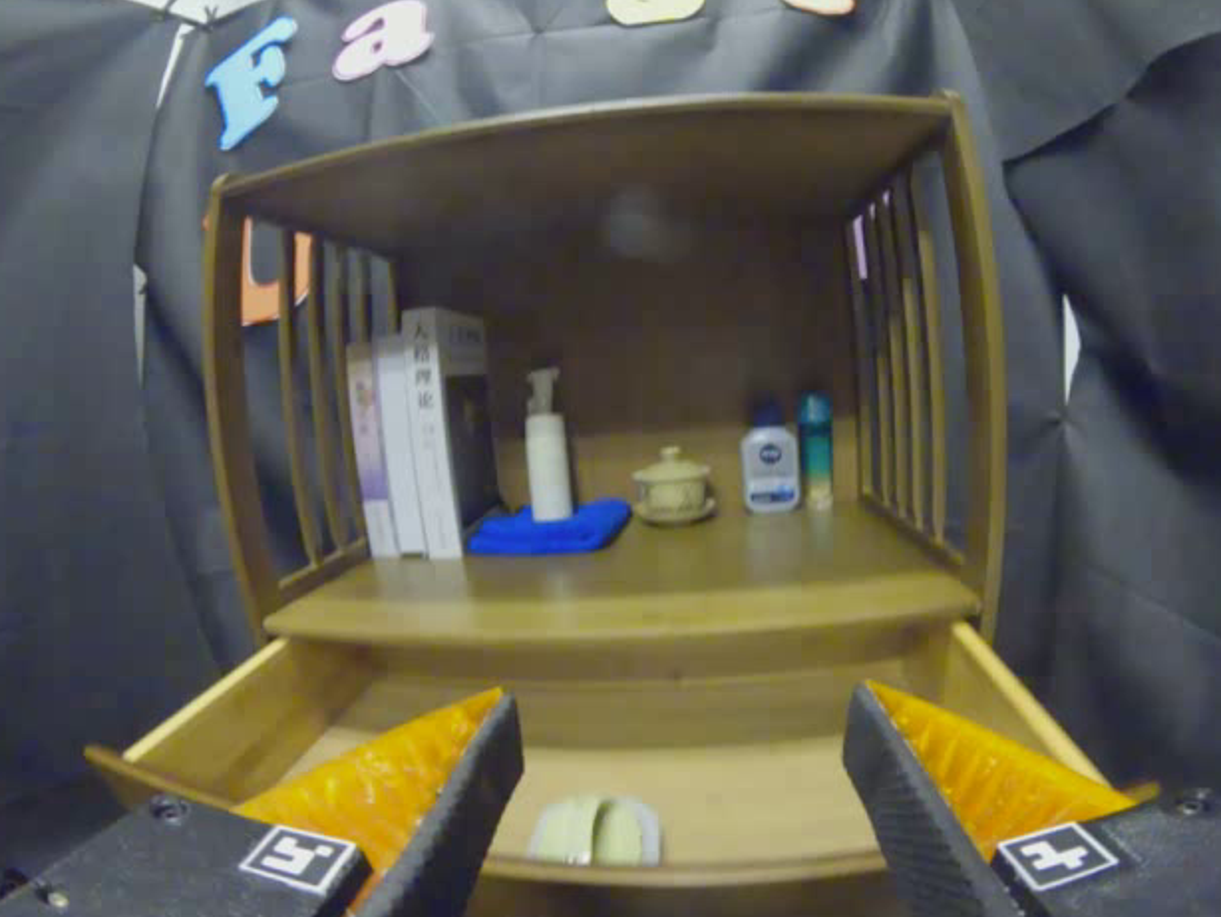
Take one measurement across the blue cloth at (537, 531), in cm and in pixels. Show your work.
True size ≈ 15.8 cm
Edge pixels: (469, 539), (625, 522)
Apparent size = √((625 − 469)² + (539 − 522)²) = 157 px
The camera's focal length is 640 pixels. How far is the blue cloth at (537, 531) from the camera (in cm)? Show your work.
Depth = focal length × true size / apparent size = 640 × 15.8 / 157 = 64.4 cm
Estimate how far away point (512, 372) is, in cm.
72.0
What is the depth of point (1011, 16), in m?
0.709
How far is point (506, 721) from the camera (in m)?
0.125
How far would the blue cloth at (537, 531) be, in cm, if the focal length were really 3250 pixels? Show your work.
Depth = focal length × true size / apparent size = 3250 × 15.8 / 157 = 327.1 cm
